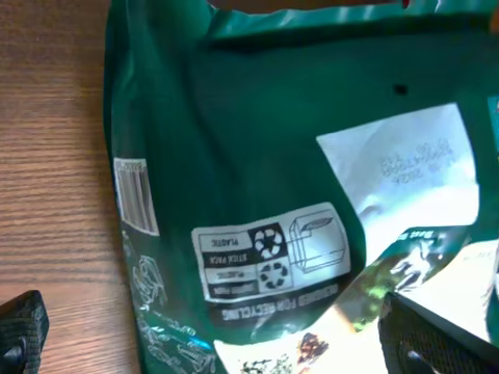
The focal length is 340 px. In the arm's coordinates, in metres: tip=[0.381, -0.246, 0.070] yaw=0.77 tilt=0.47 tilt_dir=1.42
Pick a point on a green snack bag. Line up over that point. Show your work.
Green snack bag: pixel (299, 208)
Spot straight below the gripper: (212, 309)
Error right in the image ≈ 0.024 m
Error up in the image ≈ 0.029 m
Image right, in the arm's axes = (cos(yaw), sin(yaw)) = (cos(0.77), sin(0.77)) = (0.718, 0.696)
Image up, in the arm's axes = (-sin(yaw), cos(yaw)) = (-0.696, 0.718)
Move = error right · image right + error up · image up = 0.024 · (0.718, 0.696) + 0.029 · (-0.696, 0.718) = (-0.003, 0.038) m
Target = tip + move = (0.381, -0.246) + (-0.003, 0.038) = (0.378, -0.208) m
Distance to move = √((-0.003)² + 0.038²) = 0.038 m
Lined up before the move (within 0.02 m)? 0.038 ≥ 0.02, so no
